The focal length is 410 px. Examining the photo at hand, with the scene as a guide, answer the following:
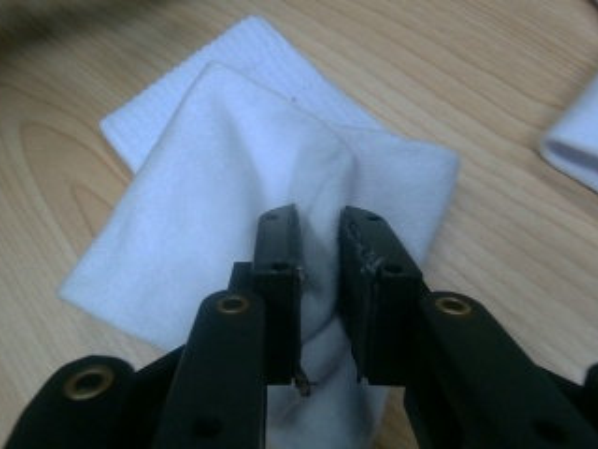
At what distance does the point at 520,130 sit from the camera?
13.2 centimetres

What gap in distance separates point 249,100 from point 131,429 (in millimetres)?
88

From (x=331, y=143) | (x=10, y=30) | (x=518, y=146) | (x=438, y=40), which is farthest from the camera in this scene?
(x=10, y=30)

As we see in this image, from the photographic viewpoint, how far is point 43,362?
11.1cm

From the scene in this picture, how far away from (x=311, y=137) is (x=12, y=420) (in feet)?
0.365

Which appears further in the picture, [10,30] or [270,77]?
[10,30]

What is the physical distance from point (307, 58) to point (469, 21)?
61 mm

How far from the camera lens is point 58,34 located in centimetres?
16.7

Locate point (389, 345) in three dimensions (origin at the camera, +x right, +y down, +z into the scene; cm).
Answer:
(1.7, 2.2, 7.6)

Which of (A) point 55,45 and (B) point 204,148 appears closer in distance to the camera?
(B) point 204,148

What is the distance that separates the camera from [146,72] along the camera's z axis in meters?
0.154

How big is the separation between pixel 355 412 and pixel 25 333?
97 mm

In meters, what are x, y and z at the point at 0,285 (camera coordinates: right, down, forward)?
(-0.093, 0.019, 0.121)

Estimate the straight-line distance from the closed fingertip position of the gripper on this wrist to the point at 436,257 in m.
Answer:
0.035

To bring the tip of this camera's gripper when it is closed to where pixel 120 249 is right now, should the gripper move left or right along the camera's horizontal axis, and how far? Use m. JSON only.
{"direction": "left", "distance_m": 0.048}

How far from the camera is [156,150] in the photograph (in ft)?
0.369

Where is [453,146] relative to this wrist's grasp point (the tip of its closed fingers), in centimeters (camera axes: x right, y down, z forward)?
(4.6, -3.1, 1.8)

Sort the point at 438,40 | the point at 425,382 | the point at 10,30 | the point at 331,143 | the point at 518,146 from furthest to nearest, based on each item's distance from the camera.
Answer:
1. the point at 10,30
2. the point at 438,40
3. the point at 518,146
4. the point at 331,143
5. the point at 425,382

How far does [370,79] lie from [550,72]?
2.34 inches

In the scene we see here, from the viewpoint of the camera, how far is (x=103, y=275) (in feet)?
0.317

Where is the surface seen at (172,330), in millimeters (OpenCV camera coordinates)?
(-29, 24, 93)

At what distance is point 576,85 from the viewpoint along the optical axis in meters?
0.137

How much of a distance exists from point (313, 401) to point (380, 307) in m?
0.029

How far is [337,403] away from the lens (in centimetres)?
8.7

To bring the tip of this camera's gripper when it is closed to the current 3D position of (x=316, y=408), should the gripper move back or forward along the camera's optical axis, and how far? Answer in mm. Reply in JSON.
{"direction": "back", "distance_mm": 26}

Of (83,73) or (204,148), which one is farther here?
(83,73)

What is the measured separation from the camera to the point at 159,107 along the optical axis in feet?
0.438
